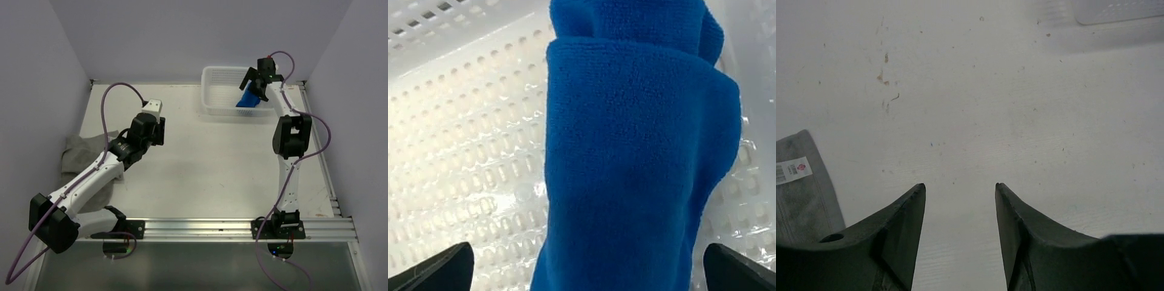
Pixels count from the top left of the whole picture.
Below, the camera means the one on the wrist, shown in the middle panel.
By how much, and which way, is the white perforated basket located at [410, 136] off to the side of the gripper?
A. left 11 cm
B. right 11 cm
A
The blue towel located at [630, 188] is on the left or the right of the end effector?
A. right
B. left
A
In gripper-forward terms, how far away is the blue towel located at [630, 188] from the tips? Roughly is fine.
2 cm.
